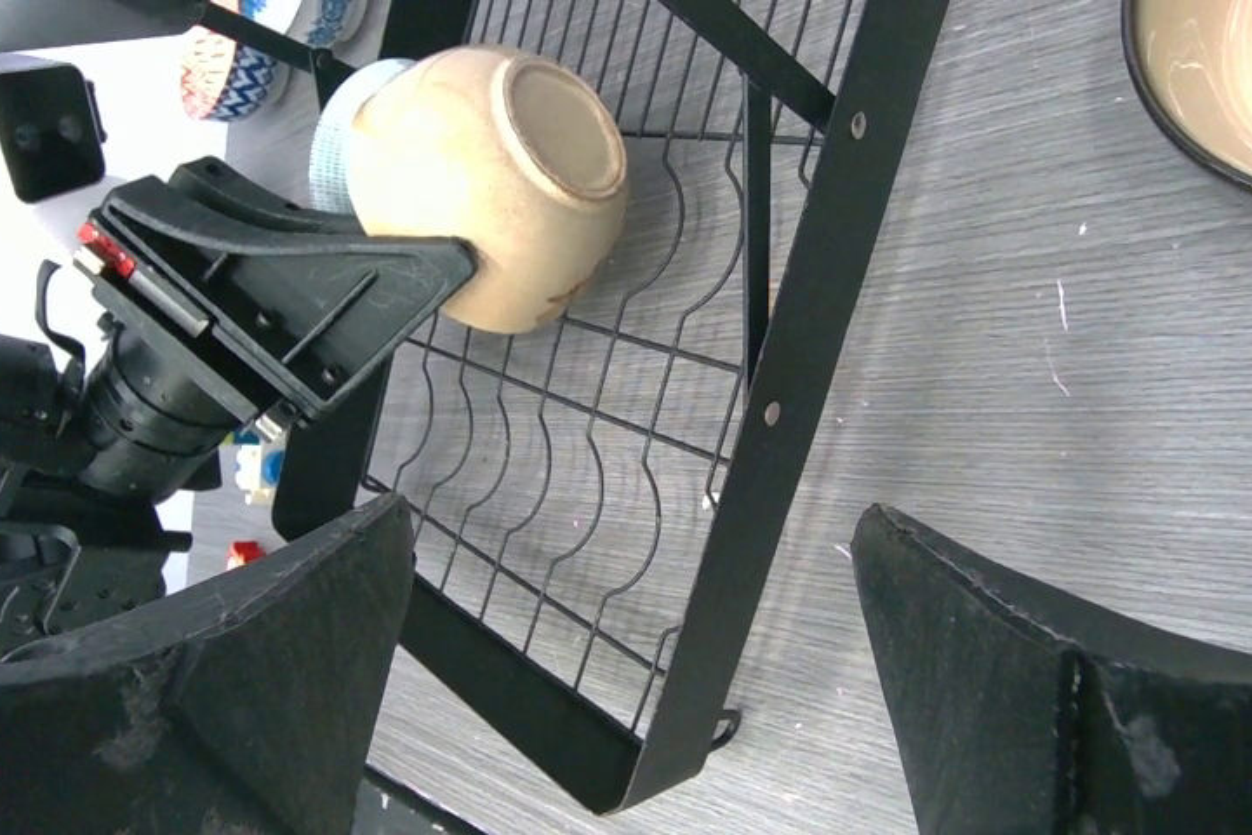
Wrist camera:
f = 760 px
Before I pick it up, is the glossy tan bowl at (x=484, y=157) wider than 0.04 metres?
yes
